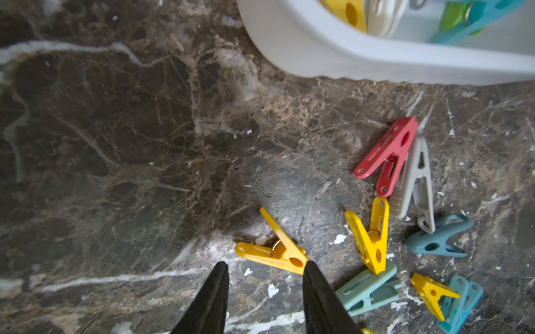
In a top-to-bottom list of what's in the photo, would the yellow clothespin at (285, 256) be placed ahead of the red peg at (389, 151)?
No
Taking the top-left corner as the origin, which would have the minimum y pixel coordinate, the yellow clothespin at (285, 256) or the red peg at (389, 151)?
The red peg
Coming at the yellow clothespin at (285, 256) from the side opposite the red peg at (389, 151): is that the right or left in the camera image?
Left
After a 180-degree roll of the camera about its lens axis, is the yellow clothespin at (285, 256) pictured to the left or right of the yellow peg at (370, 240)?
Right
If this photo were printed on thin paper and viewed from the printed side, on which side would the red peg at (389, 151) be: left or right?
Right
When the gripper slides sideways to push the yellow peg at (370, 240), which side of the gripper trails, left or right, from the camera's view?
Left
